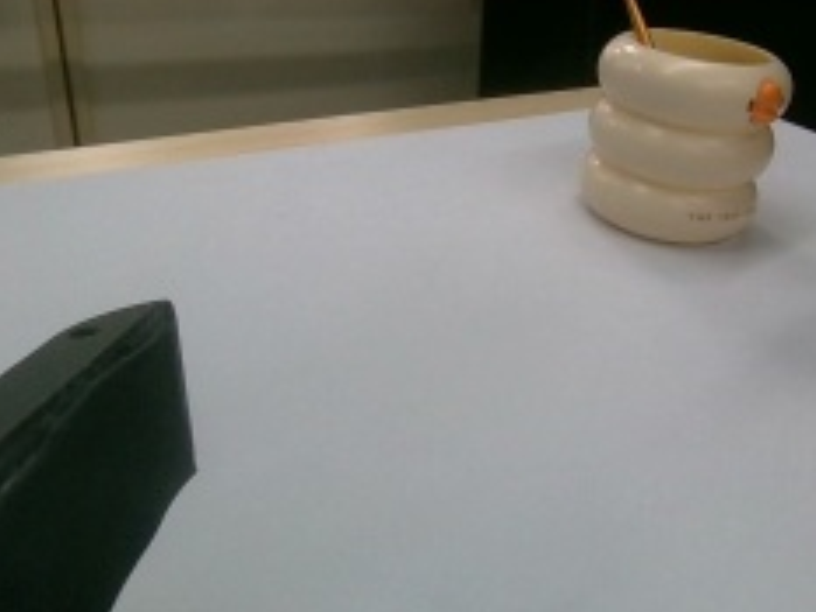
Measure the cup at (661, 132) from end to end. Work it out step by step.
Actual size: about 9.7 cm
Edges: (589, 120), (772, 152)
Size in the image = sqrt((772 - 589)^2 + (152 - 120)^2) = 186 px
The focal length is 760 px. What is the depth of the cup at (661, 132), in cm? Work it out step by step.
Depth = focal length * actual size / size in the image = 760 * 9.7 / 186 = 39.6 cm
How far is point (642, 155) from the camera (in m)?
0.394
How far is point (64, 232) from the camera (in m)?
0.351
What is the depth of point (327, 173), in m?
0.451
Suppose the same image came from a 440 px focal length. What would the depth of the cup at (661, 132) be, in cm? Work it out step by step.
Depth = focal length * actual size / size in the image = 440 * 9.7 / 186 = 22.9 cm
